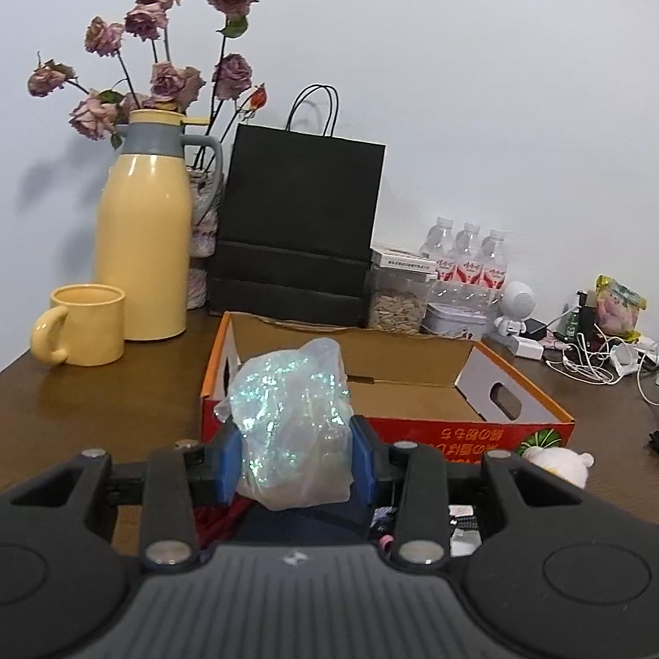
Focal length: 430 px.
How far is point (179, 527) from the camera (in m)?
0.07
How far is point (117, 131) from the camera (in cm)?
52.2
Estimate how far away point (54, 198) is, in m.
0.74
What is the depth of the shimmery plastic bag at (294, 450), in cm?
15.4
